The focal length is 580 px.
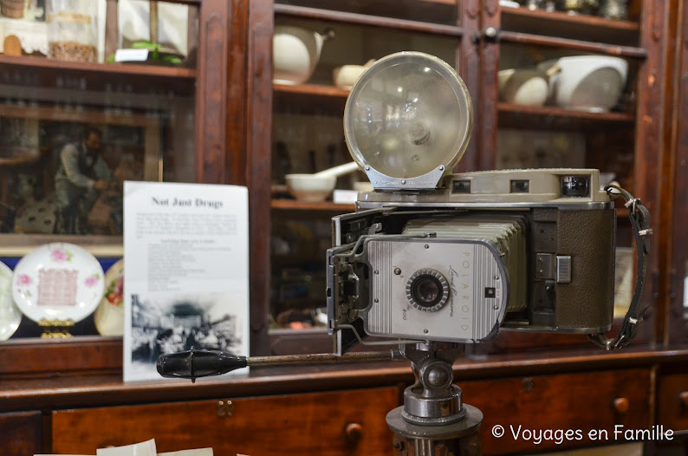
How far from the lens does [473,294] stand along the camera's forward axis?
2.01ft

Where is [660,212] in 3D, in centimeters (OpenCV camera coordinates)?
(86, -4, 158)

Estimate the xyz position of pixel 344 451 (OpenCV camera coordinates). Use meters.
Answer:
(0.00, 0.49, 1.26)

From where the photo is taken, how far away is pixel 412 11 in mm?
1459

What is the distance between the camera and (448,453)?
634 mm

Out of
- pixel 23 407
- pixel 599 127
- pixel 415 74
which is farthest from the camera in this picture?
pixel 599 127

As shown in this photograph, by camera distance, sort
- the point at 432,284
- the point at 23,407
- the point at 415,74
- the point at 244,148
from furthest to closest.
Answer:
the point at 244,148 → the point at 23,407 → the point at 415,74 → the point at 432,284

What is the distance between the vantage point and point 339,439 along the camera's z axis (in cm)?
126

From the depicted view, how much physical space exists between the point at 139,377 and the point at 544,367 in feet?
3.03

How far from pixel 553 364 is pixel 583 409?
0.48 ft

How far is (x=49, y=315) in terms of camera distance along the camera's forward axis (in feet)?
4.16

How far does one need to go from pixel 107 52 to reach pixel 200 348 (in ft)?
2.27

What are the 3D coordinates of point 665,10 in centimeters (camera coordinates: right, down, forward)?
(87, -59, 158)

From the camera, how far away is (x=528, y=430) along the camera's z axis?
4.51 ft

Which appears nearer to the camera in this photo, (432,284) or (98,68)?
(432,284)

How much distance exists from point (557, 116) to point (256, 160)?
33.3 inches

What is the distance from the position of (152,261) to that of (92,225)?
222 mm

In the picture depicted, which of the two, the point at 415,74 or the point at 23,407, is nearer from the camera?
the point at 415,74

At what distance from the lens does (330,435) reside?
125 centimetres

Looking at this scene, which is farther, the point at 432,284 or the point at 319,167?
the point at 319,167

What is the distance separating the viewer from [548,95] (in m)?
1.59

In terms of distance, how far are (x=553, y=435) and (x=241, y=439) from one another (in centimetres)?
75

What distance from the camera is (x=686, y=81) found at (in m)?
1.56
